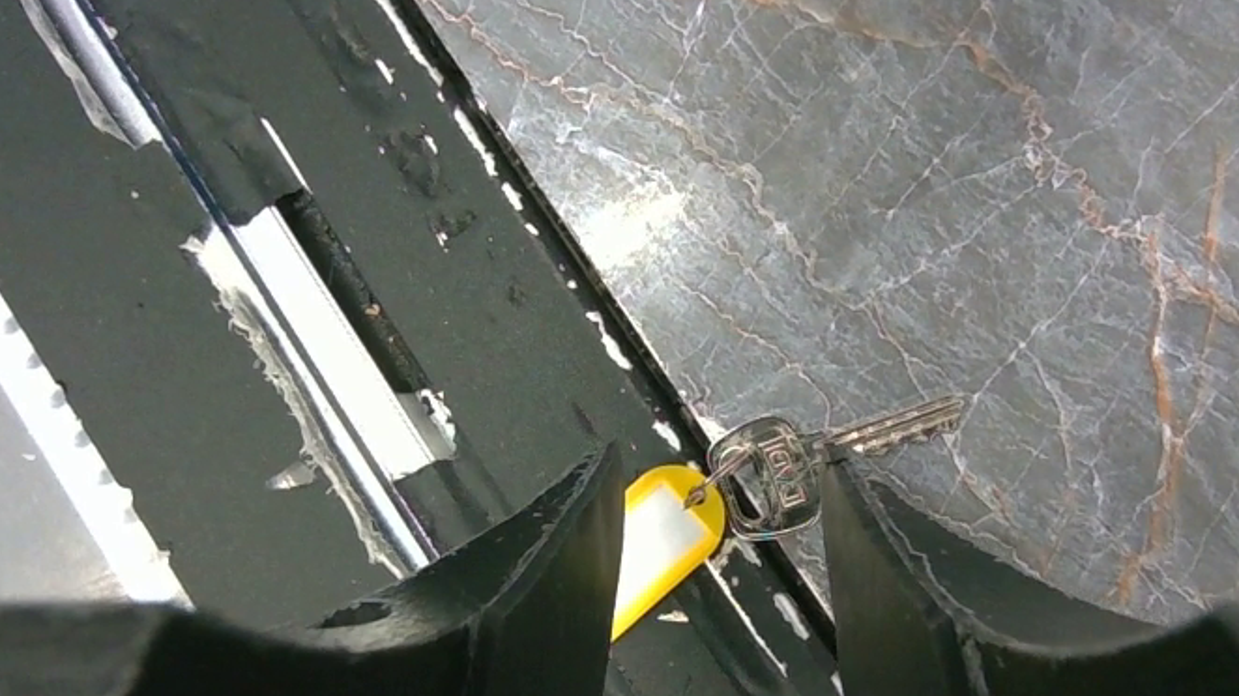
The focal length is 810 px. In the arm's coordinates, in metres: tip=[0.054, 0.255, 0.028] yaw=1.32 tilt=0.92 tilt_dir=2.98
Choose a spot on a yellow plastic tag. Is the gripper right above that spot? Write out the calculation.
Yellow plastic tag: at (661, 534)
Where the gripper would land: (733, 454)
Gap right in the image ~ -0.015 m
Gap up in the image ~ -0.016 m
Image right, in the arm's axes = (cos(yaw), sin(yaw)) = (cos(1.32), sin(1.32)) = (0.248, 0.969)
Image up, in the arm's axes = (-sin(yaw), cos(yaw)) = (-0.969, 0.248)
Move = gap right * image right + gap up * image up = -0.015 * (0.248, 0.969) + (-0.016) * (-0.969, 0.248) = (0.012, -0.019) m
New position = tip + move = (0.054, 0.255) + (0.012, -0.019) = (0.066, 0.236) m
Length of the move = sqrt(0.012**2 + (-0.019)**2) = 0.022 m
Lined up (within 0.02 m)? 0.022 >= 0.02, so no
